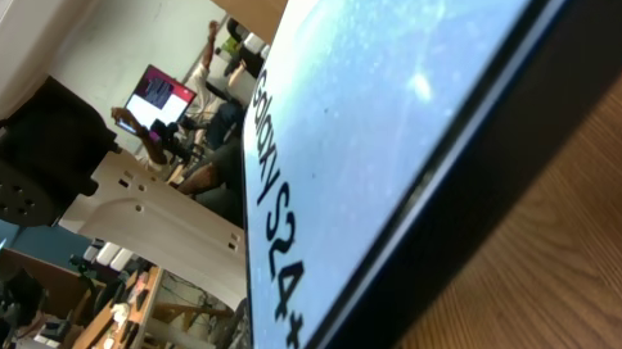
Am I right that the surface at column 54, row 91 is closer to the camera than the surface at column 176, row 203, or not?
Yes
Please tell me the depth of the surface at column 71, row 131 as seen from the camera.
29.9 cm
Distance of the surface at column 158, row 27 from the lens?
374.5 cm
